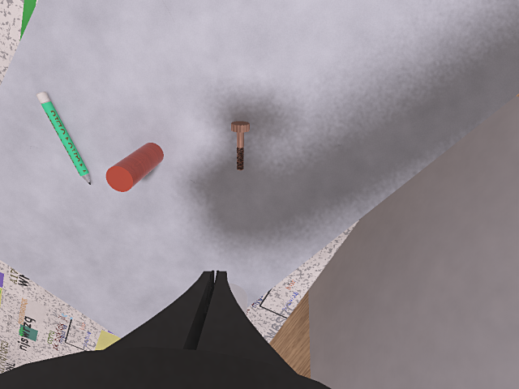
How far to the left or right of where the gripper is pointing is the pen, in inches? left: 7.8
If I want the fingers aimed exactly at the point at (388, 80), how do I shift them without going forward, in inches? right: 5.7, up: 2.4
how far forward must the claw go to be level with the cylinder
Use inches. 8.4
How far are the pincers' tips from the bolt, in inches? 9.8
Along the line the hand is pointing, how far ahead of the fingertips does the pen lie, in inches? 11.1
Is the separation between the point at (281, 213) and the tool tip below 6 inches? No
